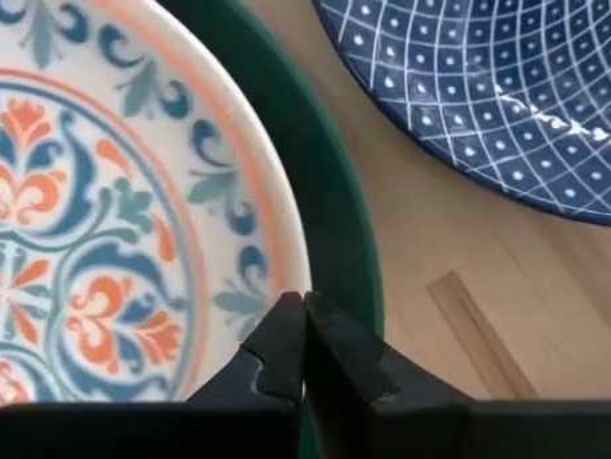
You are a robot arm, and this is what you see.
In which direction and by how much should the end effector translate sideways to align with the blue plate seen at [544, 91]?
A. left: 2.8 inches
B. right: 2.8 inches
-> B
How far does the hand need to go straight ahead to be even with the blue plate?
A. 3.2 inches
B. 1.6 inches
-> B
